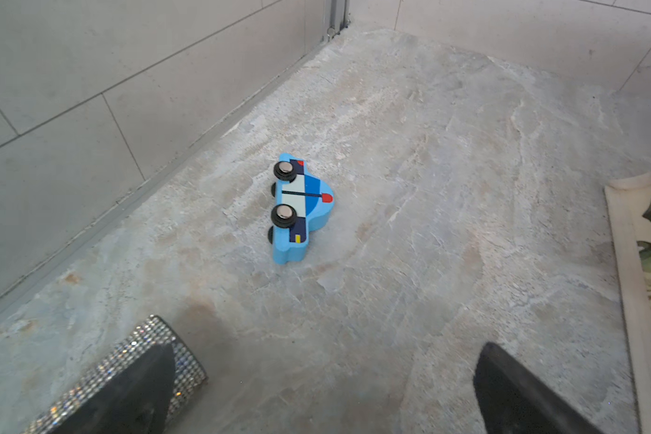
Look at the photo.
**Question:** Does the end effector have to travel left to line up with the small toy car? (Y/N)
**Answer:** Y

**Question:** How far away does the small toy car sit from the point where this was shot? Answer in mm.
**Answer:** 214

